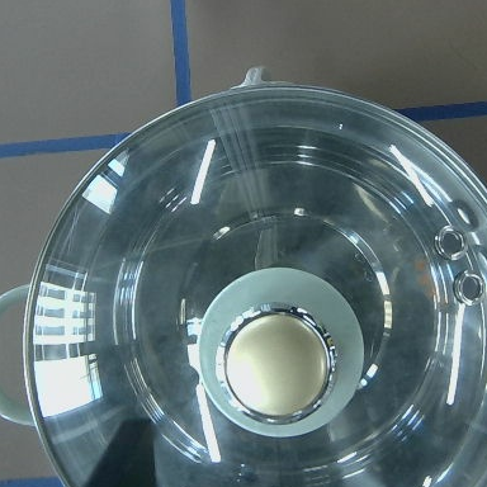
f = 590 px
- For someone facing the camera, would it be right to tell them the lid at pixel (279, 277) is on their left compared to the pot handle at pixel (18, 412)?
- yes
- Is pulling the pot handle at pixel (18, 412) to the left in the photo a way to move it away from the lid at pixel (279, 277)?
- yes
